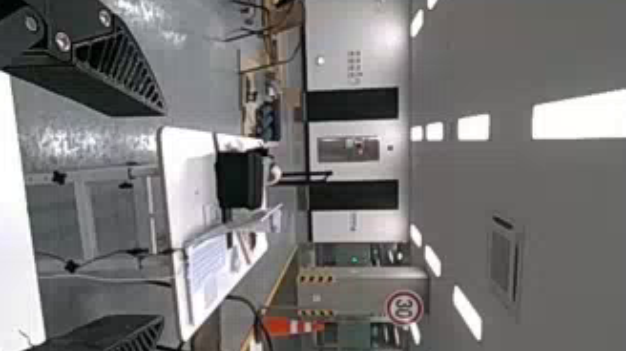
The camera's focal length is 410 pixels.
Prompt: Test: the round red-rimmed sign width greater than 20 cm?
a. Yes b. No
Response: a

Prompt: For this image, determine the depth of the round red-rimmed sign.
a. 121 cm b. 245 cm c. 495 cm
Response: c

